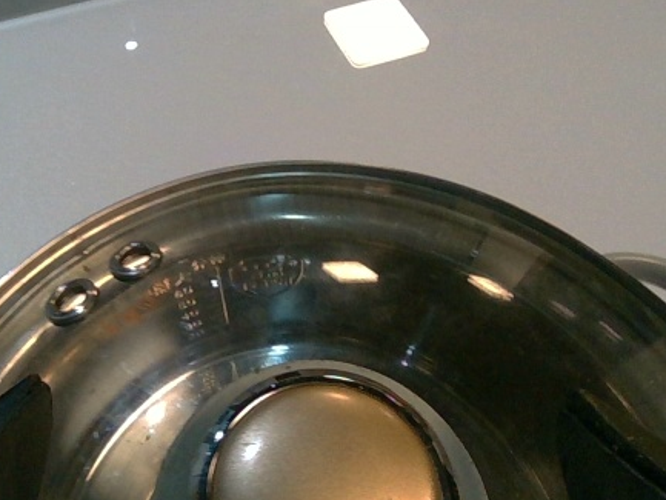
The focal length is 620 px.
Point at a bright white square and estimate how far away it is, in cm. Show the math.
Pixel: (376, 33)
Endpoints: (335, 41), (414, 22)
Span in the image = sqrt((414 - 335)^2 + (41 - 22)^2) = 81 px
Physical span: about 6.9 cm
Distance = focal length * physical span / span in the image = 620 * 6.9 / 81 = 52.8 cm
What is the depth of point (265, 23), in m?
0.508
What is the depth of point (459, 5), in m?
0.510
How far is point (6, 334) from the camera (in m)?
0.189
